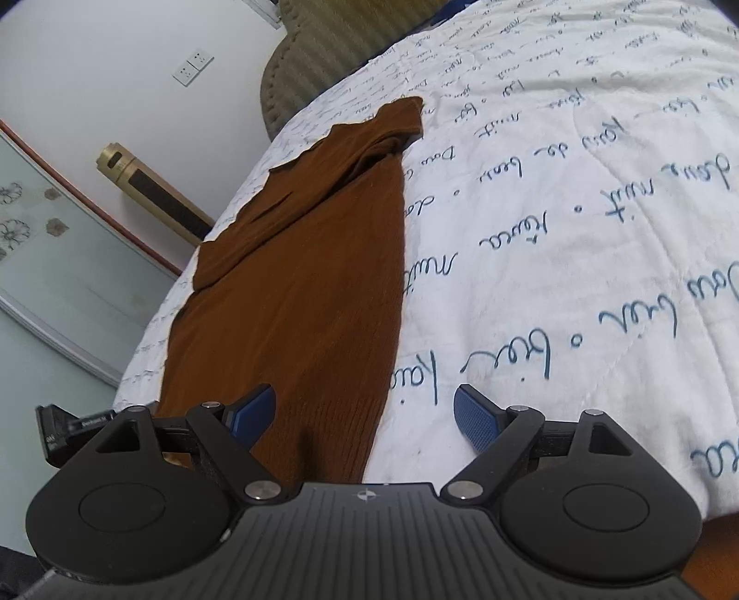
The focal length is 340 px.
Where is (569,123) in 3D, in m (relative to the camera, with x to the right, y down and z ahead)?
(0.143, -0.135, 0.189)

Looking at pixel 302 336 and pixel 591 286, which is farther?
pixel 302 336

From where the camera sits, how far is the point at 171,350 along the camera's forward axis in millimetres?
411

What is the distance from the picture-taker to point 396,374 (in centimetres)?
18.4

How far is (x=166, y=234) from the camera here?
4.421ft

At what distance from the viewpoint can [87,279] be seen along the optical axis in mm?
879

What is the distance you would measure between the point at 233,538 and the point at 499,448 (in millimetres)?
60

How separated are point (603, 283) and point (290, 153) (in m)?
0.67

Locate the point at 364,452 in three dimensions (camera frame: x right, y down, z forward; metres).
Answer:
(-0.003, 0.072, 0.167)

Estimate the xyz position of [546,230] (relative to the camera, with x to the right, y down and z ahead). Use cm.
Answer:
(9.1, -4.2, 15.8)

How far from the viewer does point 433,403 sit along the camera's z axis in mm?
160

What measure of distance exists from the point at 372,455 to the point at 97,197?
5.467 feet

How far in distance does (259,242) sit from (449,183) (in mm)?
275

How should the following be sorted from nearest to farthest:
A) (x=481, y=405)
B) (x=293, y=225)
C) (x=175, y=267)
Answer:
(x=481, y=405) → (x=293, y=225) → (x=175, y=267)

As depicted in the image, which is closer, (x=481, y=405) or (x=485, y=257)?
(x=481, y=405)

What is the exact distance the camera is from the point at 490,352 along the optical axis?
15.0 centimetres

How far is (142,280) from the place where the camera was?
1.17 meters

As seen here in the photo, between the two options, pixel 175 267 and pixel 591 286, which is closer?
pixel 591 286

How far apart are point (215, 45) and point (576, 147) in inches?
60.15

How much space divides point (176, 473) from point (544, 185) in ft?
0.70

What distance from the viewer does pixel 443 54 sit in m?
0.47

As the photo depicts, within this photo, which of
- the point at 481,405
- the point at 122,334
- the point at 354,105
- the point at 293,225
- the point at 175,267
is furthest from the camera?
the point at 175,267

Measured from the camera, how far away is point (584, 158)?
0.16 meters
